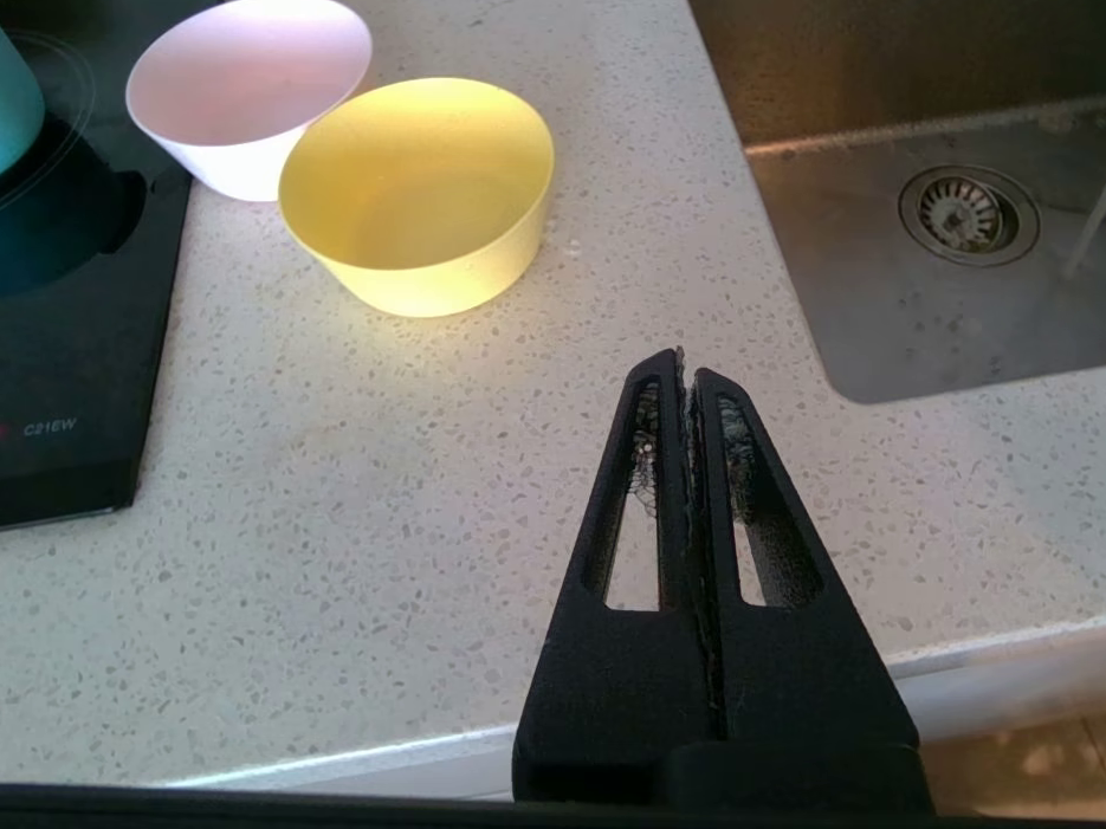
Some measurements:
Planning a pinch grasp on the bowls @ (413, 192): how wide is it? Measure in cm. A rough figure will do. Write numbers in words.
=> Twelve centimetres
